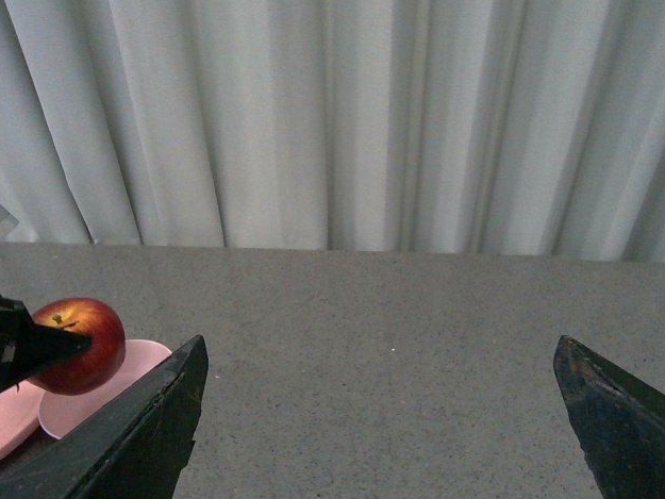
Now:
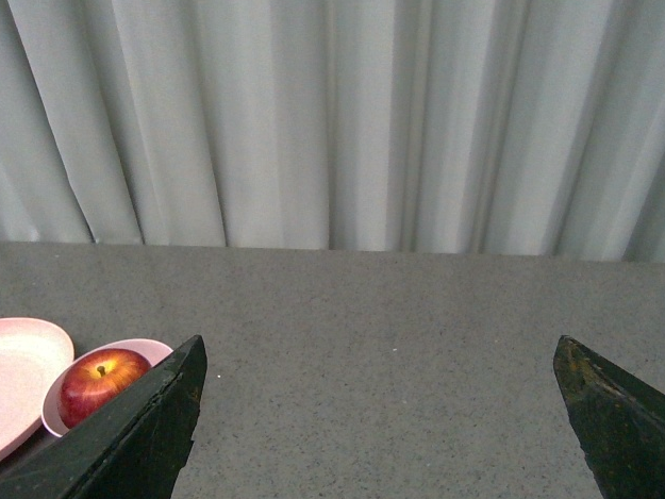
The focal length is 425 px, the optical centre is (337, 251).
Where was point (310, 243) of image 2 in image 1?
[308, 243]
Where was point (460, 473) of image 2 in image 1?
[458, 474]
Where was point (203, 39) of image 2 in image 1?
[201, 40]
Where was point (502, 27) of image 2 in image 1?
[500, 26]
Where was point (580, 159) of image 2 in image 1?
[578, 158]
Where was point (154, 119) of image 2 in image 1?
[152, 120]
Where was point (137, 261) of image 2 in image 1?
[136, 262]
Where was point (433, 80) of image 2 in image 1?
[431, 80]
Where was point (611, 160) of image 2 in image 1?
[609, 159]
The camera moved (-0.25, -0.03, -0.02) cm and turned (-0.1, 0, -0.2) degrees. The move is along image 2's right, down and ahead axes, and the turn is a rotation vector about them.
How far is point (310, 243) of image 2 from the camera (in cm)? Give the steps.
Match in image 1: (308, 243)
Lens distortion: small
Without the rotation = (308, 243) rotated by (0.1, 0, 0.2) degrees = (308, 242)
Shift in x = 308 - 310 = -2 px, too small to triangulate
Depth ≈ 71.8 cm
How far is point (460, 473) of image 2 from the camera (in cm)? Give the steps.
Match in image 1: (458, 474)
Lens distortion: small
Without the rotation = (458, 474) rotated by (0.1, 0, 0.2) degrees = (457, 473)
Shift in x = 457 - 460 = -3 px, too small to triangulate
Depth ≈ 37.2 cm
